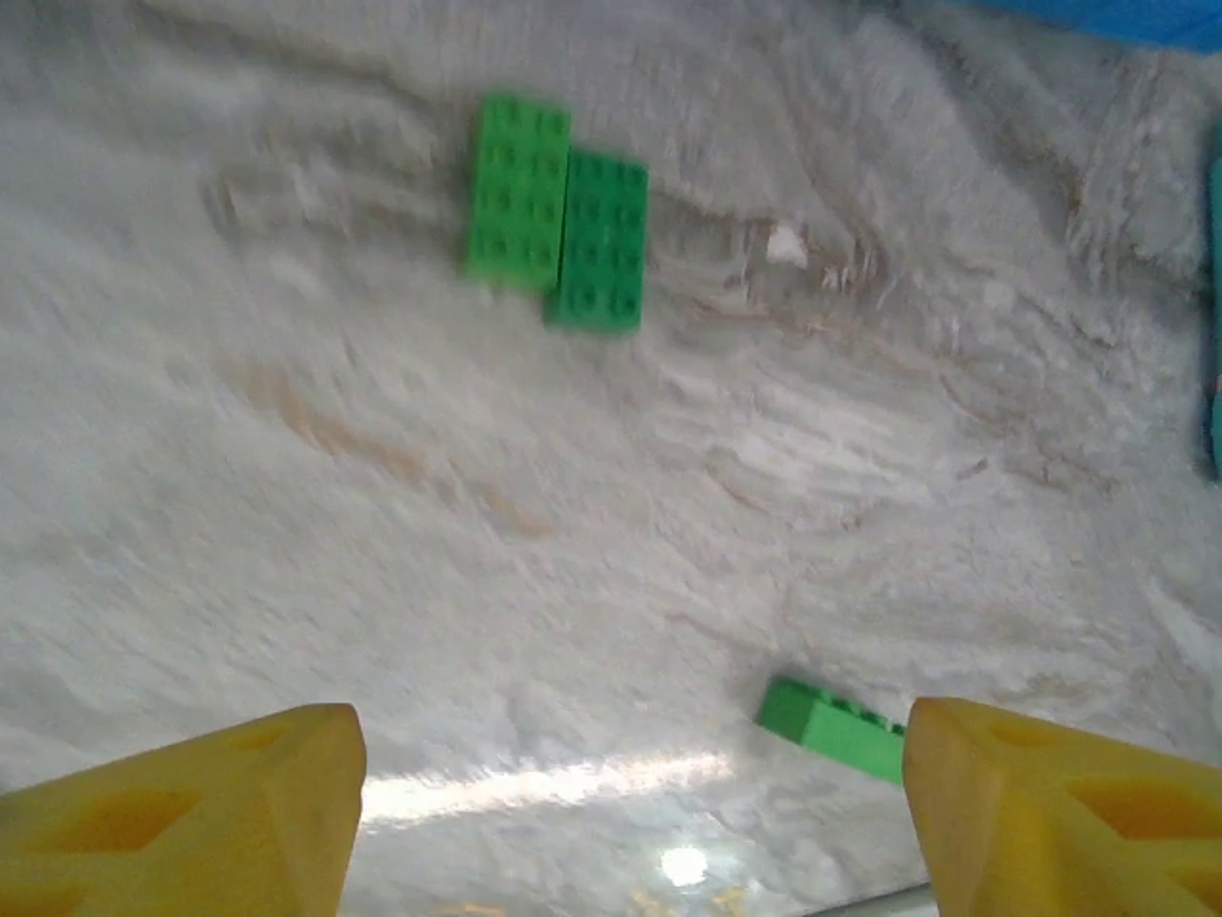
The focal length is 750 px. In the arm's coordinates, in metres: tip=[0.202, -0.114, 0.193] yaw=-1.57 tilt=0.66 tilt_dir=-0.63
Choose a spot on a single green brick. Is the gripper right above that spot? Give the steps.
Single green brick: pixel (829, 723)
Going straight down, the gripper lands at: (410, 595)
Gap right in the picture ≈ 0.157 m
Gap up in the picture ≈ -0.054 m
Picture right, in the arm's axes = (cos(yaw), sin(yaw)) = (cos(-1.57), sin(-1.57)) = (0.001, -1.000)
Picture up, in the arm's axes = (-sin(yaw), cos(yaw)) = (1.000, 0.001)
Move = gap right * picture right + gap up * picture up = 0.157 * (0.001, -1.000) + (-0.054) * (1.000, 0.001) = (-0.054, -0.157) m
Target = tip + move = (0.202, -0.114) + (-0.054, -0.157) = (0.148, -0.271) m
Length of the move = sqrt((-0.054)^2 + (-0.157)^2) = 0.166 m
Lined up (within 0.02 m)? 0.166 >= 0.02, so no
